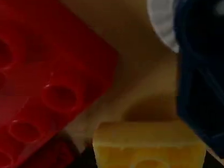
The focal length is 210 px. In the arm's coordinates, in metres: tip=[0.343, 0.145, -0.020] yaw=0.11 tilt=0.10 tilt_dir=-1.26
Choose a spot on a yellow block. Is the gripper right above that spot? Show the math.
Yellow block: pixel (150, 166)
Going straight down, the gripper lands at: (142, 157)
Gap right in the image ≈ 0.003 m
Gap up in the image ≈ 0.019 m, ignoring height (the point only appears below the landing spot because of the viewpoint)
Image right, in the arm's axes = (cos(yaw), sin(yaw)) = (cos(0.11), sin(0.11)) = (0.994, 0.110)
Image up, in the arm's axes = (-sin(yaw), cos(yaw)) = (-0.110, 0.994)
Move = gap right * image right + gap up * image up = 0.003 * (0.994, 0.110) + 0.019 * (-0.110, 0.994) = (0.001, 0.019) m
New position = tip + move = (0.343, 0.145) + (0.001, 0.019) = (0.344, 0.164) m
Length of the move = sqrt(0.001^2 + 0.019^2) = 0.019 m
Lined up (within 0.02 m)? 0.019 < 0.02, so yes
